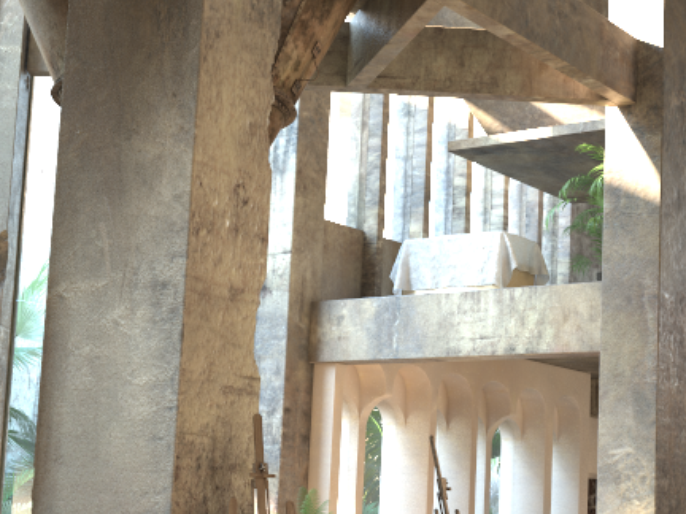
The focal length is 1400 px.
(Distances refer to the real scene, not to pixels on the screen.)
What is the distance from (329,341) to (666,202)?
4.45m

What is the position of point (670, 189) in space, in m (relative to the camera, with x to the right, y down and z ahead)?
(3.17, -0.65, 13.44)

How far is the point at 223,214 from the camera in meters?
7.52

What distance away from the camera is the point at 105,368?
24.7ft

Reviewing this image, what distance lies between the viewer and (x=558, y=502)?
2049cm

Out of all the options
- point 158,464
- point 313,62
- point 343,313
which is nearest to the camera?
point 158,464

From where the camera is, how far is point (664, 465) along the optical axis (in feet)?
42.4

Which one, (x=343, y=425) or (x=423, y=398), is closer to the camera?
(x=423, y=398)

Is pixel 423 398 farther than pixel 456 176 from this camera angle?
No

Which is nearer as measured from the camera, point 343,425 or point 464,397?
point 464,397

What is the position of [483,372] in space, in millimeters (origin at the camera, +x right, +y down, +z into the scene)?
(1874, 1538, 18467)

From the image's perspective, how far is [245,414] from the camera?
7.53 meters

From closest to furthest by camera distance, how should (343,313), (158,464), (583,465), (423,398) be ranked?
(158,464) < (343,313) < (423,398) < (583,465)

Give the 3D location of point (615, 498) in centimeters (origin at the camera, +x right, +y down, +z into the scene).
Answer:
(257, 229, 1298)

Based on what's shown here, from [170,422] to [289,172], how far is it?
9288mm

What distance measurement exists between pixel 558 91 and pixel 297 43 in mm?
3411

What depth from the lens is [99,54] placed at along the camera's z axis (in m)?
7.99

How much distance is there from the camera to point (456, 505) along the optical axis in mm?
18087

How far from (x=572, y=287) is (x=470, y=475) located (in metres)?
4.73

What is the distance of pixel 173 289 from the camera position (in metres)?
7.30

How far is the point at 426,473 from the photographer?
681 inches

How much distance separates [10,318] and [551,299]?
5.38 meters

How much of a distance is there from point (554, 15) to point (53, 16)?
14.3ft
